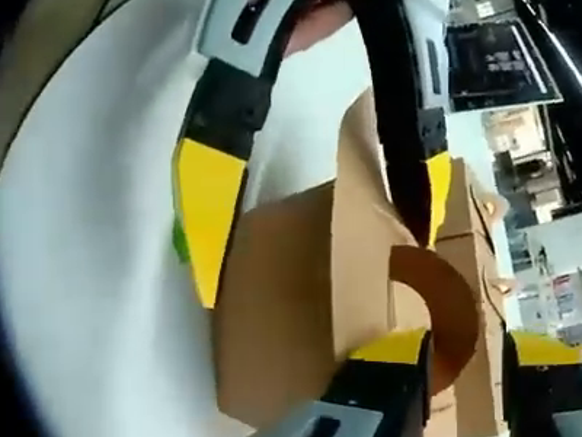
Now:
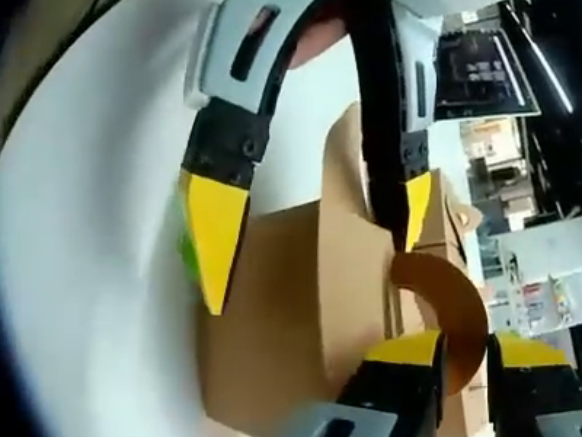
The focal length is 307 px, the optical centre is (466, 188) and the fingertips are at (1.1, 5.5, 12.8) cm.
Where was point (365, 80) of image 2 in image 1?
[376, 61]
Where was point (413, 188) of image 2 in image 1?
[434, 167]
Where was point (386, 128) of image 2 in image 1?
[401, 109]
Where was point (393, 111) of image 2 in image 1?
[408, 90]
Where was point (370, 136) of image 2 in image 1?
[384, 117]
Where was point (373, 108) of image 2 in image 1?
[385, 88]
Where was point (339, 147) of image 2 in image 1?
[355, 132]
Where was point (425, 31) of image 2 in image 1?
[434, 9]
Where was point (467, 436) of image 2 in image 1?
[498, 432]
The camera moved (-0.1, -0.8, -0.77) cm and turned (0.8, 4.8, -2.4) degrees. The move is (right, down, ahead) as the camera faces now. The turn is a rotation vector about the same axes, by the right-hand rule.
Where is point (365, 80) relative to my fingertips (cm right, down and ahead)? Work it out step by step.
Match in image 1: (376, 61)
Lens distortion: too large to triangulate
Depth ≈ 13.5 cm
Right of the camera ≈ -4.8 cm
Down from the camera ≈ -5.2 cm
From the fingertips = (right, down, depth) - fingertips = (-4.8, -5.2, 13.5) - (1.1, 5.5, 12.8) = (-5.9, -10.7, 0.7) cm
Between the fingers? no
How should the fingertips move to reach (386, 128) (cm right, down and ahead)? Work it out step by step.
Match in image 1: (401, 109)
Lens distortion: too large to triangulate
Depth ≈ 13.9 cm
Right of the camera ≈ -3.8 cm
Down from the camera ≈ -2.8 cm
From the fingertips = (right, down, depth) - fingertips = (-3.8, -2.8, 13.9) - (1.1, 5.5, 12.8) = (-4.9, -8.3, 1.1) cm
Between the fingers? no
